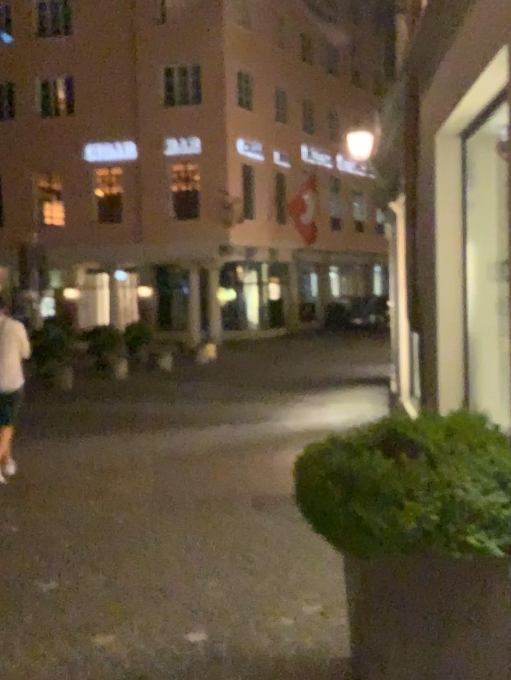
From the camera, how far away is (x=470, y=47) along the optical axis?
4462 millimetres

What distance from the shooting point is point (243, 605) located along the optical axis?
4.99m

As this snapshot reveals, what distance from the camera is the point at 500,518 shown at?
3697 millimetres

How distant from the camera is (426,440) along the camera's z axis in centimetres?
376

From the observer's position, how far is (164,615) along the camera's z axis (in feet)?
16.1

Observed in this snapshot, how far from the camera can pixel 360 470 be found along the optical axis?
3724mm

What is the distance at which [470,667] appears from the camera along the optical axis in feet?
12.3

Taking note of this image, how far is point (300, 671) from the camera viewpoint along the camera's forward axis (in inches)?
161
